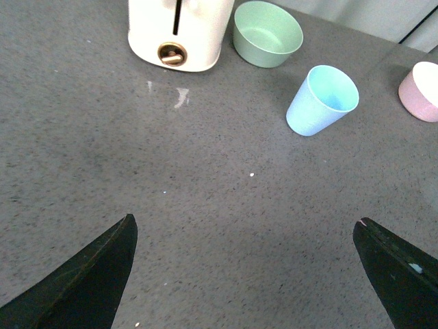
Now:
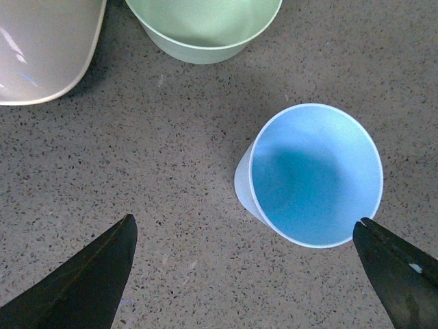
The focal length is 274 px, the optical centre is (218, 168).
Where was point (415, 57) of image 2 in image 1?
[365, 76]
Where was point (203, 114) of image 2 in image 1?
[266, 89]
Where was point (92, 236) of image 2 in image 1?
[219, 135]
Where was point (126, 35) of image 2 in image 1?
[227, 53]
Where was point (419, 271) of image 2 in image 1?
on the gripper
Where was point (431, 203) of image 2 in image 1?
[387, 142]
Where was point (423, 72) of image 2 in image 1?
[370, 83]
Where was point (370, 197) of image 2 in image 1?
[355, 99]
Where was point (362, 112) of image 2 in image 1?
hidden
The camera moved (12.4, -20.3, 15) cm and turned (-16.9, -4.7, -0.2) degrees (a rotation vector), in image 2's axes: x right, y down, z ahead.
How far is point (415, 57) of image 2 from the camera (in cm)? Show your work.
Match in image 1: (365, 76)
Lens distortion: small
Without the rotation = (365, 76) rotated by (16.9, 4.7, 0.2) degrees = (425, -35)
Parallax in y = -35 − 57 = -92 px
Pixels from centre = -35 − 168 = -203 px
Depth = (focal length × move down − pixels from centre × move ahead) / parallax = (274 × (-20.3) − (-203) × 15) / (-92) = (-5562.2 − (-3045)) / (-92) = -2517.2 / (-92) = 27.4 cm
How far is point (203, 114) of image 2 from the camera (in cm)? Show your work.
Match in image 1: (266, 89)
Lens distortion: small
Without the rotation = (266, 89) rotated by (16.9, 4.7, 0.2) degrees = (299, -12)
Parallax in y = -12 − 114 = -126 px
Pixels from centre = -12 − 168 = -180 px
Depth = (focal length × move down − pixels from centre × move ahead) / parallax = (274 × (-20.3) − (-180) × 15) / (-126) = (-5562.2 − (-2700)) / (-126) = -2862.2 / (-126) = 22.7 cm
